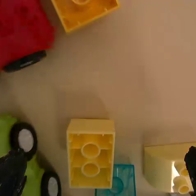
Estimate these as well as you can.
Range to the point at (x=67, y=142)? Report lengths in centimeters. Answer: 11.0
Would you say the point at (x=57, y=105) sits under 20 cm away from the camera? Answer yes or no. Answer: yes
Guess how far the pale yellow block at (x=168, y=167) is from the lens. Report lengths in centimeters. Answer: 12.1
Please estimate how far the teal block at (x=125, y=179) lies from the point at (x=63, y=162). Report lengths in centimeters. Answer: 5.7
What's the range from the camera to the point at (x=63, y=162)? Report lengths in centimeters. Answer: 14.5
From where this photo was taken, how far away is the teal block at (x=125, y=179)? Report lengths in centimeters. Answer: 12.9
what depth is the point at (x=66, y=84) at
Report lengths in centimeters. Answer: 12.2
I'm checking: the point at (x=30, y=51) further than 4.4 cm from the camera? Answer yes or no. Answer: yes
